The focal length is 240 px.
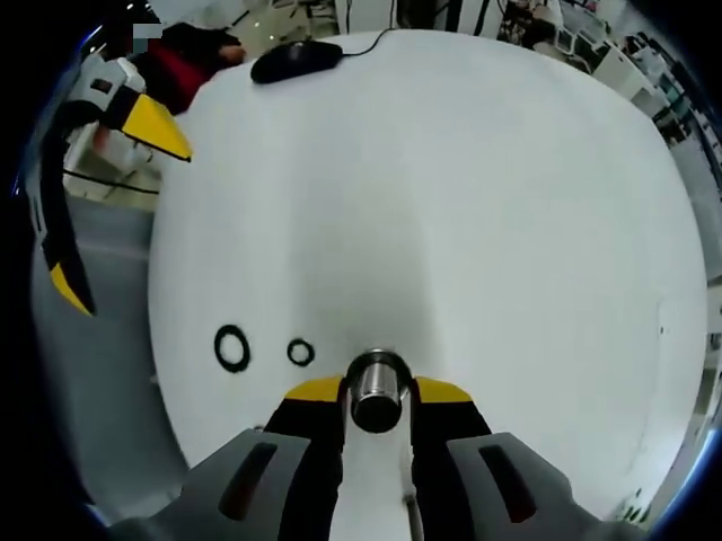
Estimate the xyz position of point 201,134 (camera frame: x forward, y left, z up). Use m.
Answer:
(0.191, 0.194, 0.164)

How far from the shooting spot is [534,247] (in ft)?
0.478

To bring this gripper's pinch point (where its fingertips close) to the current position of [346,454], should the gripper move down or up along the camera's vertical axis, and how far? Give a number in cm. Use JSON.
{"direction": "down", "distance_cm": 6.2}

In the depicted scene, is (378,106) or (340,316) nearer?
(340,316)

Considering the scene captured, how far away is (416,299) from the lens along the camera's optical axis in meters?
0.146

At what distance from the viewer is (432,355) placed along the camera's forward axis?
0.459 ft

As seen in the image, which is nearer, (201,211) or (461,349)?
(461,349)

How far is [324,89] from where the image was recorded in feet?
0.601

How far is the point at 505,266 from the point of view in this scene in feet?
0.477

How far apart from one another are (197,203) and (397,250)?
18.4 cm

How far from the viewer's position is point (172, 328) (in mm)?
156

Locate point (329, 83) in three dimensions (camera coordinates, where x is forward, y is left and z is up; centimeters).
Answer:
(18.4, 4.0, 19.6)

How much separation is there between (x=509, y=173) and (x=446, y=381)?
0.539 feet

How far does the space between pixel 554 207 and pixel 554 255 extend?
1.68 inches

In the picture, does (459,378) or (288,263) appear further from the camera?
(288,263)

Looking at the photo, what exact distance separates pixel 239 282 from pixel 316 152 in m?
0.116

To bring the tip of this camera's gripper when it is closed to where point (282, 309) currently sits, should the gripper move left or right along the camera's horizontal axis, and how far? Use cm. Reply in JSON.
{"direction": "left", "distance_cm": 6.1}

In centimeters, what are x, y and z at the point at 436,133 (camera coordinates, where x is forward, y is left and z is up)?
(16.6, -5.5, 11.6)

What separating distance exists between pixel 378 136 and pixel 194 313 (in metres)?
0.206

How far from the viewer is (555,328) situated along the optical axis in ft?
0.442

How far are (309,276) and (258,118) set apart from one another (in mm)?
176

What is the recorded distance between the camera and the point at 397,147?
6.50 inches

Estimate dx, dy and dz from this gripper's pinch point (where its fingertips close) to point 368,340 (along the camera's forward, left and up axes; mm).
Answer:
(19, 4, 22)

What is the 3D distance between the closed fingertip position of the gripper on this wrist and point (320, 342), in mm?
45

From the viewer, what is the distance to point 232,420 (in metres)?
0.140
